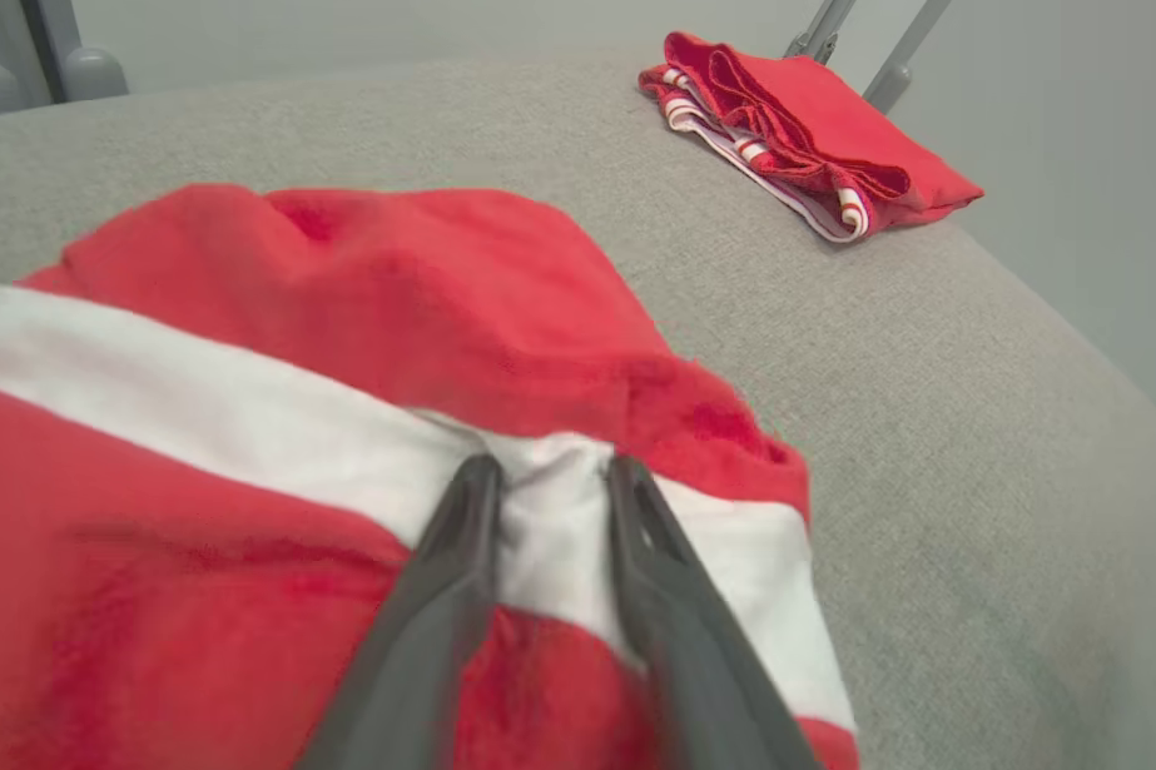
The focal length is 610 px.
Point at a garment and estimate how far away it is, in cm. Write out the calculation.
Location: (777, 114)
Edge pixels: (665, 39), (924, 222)
Apparent span = √((924 − 665)² + (222 − 39)²) = 317 px
Actual span ≈ 18.6 cm
Distance from the camera = focal length × actual span ÷ apparent span = 610 × 18.6 ÷ 317 = 35.8 cm
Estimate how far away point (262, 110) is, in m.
0.26
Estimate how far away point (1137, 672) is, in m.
0.23
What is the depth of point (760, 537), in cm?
11.1
